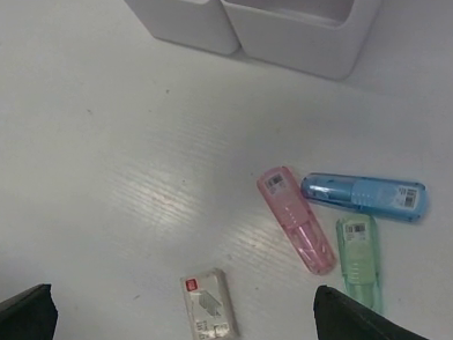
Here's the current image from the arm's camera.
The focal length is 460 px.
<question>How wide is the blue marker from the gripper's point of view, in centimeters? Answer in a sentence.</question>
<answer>The estimated width of the blue marker is 2.5 cm.</answer>
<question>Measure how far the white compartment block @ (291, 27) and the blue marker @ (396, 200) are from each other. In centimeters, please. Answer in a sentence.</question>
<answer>Measured in 3D, the distance from the white compartment block @ (291, 27) to the blue marker @ (396, 200) is 13.7 cm.</answer>
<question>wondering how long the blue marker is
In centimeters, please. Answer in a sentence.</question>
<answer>Lengthwise, the blue marker comes in at around 8.5 cm.</answer>
